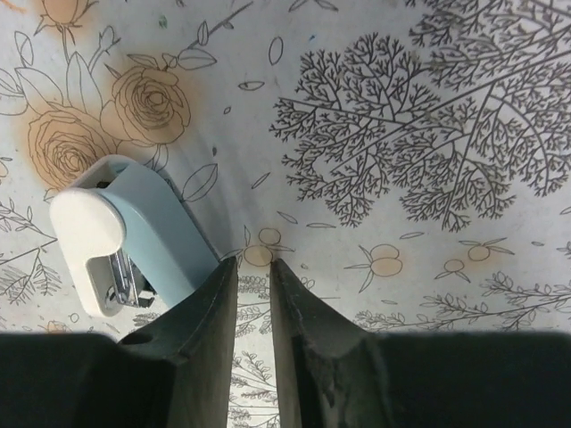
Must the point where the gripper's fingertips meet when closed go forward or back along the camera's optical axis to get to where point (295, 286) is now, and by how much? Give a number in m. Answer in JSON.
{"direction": "back", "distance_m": 0.039}

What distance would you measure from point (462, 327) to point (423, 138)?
0.08 metres

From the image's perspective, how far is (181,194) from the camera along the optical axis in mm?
140

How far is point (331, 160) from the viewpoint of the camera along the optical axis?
0.12 m

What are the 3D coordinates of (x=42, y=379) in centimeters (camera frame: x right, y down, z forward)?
(-2.0, 1.3, 2.9)

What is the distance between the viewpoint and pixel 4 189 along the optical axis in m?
0.15

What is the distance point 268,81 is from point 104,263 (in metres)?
0.09

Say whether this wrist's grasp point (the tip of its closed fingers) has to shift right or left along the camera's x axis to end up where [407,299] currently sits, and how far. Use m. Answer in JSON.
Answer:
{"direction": "right", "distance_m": 0.059}

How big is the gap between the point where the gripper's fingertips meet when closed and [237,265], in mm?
9

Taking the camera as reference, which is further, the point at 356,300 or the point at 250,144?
the point at 356,300

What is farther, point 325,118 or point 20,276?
point 20,276

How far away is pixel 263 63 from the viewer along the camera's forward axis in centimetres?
11.1

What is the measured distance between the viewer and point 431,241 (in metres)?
0.14

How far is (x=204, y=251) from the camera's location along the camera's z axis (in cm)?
14.2

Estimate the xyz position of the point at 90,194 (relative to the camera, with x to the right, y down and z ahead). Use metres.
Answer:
(-0.059, -0.006, 0.113)

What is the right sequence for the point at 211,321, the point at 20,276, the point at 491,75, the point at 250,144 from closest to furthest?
the point at 211,321, the point at 491,75, the point at 250,144, the point at 20,276

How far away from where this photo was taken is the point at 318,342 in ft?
0.23

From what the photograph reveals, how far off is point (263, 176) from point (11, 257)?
136 millimetres

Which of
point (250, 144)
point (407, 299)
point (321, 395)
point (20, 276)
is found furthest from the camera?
point (20, 276)

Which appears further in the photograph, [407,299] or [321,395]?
[407,299]

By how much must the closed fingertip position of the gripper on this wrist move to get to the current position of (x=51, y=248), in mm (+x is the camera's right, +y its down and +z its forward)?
(-94, -4, 18)

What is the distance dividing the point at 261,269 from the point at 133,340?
85mm

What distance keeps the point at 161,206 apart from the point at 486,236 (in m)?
0.11

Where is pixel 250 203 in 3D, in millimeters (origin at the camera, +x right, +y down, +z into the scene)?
(-13, -4, 138)

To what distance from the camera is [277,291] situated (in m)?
0.12

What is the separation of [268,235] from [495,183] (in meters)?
0.08

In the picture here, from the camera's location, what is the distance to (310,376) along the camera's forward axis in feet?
0.16
